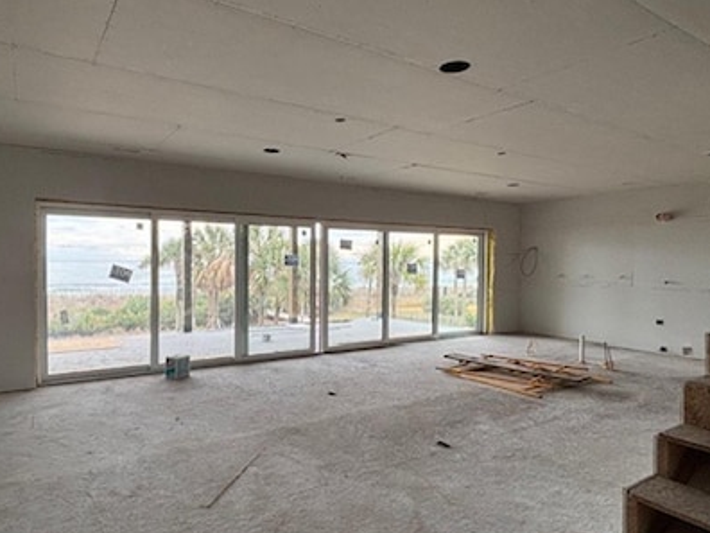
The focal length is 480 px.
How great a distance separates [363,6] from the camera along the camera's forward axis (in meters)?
2.26

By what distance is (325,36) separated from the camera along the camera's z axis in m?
2.53

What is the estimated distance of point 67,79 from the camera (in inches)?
118

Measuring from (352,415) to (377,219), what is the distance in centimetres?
407

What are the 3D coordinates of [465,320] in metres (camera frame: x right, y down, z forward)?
(2.04, 1.04, 9.42)

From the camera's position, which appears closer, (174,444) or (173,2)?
(173,2)

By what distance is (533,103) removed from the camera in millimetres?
3727

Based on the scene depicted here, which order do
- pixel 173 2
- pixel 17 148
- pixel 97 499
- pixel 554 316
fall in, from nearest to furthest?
pixel 173 2 → pixel 97 499 → pixel 17 148 → pixel 554 316

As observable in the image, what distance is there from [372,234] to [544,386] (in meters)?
3.49

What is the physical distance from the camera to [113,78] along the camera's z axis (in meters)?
2.99

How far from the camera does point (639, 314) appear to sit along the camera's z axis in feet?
27.0

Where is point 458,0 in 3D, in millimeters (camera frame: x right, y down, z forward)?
(449, -1202, 2247)

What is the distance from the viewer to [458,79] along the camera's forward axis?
322cm

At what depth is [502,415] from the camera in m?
4.53

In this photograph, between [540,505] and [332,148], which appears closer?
[540,505]

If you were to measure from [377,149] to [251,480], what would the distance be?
11.5 ft

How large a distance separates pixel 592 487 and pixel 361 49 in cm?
298

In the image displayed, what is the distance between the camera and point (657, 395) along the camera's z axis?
5.41m

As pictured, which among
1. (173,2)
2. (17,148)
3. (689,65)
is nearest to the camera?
(173,2)

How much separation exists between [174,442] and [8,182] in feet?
11.0

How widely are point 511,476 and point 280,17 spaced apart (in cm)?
306

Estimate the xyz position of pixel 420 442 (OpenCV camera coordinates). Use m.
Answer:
(0.48, 1.36, 3.74)

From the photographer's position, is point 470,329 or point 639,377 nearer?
point 639,377
